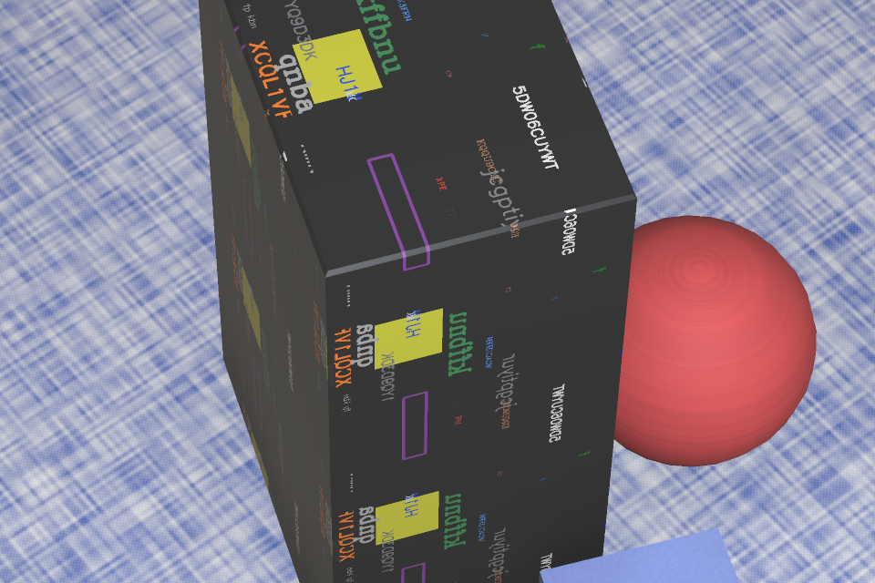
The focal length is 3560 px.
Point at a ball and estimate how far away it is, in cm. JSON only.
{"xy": [710, 342], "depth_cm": 77.8}
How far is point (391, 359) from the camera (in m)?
0.685
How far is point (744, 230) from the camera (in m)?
0.800
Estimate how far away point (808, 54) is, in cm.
89.0
